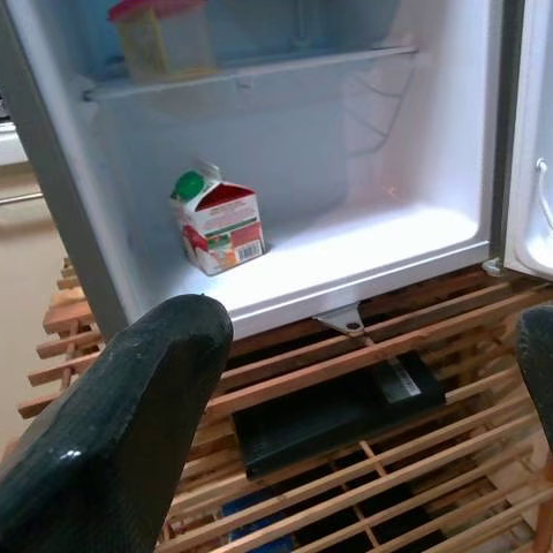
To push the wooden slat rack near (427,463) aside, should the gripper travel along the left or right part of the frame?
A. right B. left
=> A
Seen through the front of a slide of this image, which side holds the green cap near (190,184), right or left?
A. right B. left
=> B
